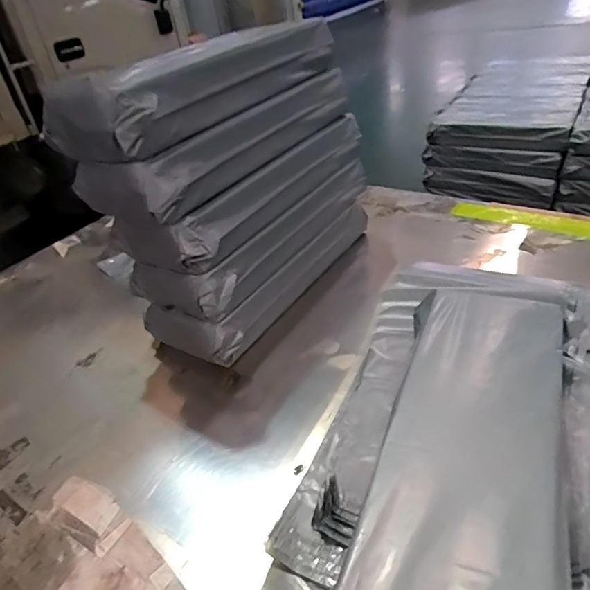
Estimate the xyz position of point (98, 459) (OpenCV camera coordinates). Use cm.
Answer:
(-33.9, 28.4, 81.9)

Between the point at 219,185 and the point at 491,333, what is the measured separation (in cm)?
54.2

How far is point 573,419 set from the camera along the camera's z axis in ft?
2.436

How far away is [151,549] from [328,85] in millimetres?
1053

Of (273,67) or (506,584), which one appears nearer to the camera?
(506,584)

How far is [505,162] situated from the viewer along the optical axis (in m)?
2.399

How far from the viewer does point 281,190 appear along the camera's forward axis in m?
1.027

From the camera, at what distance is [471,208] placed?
1393mm

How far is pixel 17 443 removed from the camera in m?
0.830

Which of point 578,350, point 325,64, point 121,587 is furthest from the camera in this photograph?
point 325,64

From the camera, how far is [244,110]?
982mm

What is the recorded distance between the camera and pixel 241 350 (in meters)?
0.982

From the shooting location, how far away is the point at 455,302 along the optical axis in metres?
0.828

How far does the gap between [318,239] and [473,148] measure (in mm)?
1643

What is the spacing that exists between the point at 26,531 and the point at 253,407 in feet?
1.504

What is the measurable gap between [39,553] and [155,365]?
0.387 metres

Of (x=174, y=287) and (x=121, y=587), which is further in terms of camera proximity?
(x=174, y=287)

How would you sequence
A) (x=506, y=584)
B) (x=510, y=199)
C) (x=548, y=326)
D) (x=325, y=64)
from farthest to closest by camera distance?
(x=510, y=199) > (x=325, y=64) > (x=548, y=326) > (x=506, y=584)

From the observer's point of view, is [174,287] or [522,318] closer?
[522,318]

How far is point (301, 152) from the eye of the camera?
1.106 m

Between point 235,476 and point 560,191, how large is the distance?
7.204 feet

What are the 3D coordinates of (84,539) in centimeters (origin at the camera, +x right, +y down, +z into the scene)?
(-30.3, 35.1, 68.0)

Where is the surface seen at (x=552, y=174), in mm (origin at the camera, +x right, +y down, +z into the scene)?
(1242, -583, 2287)
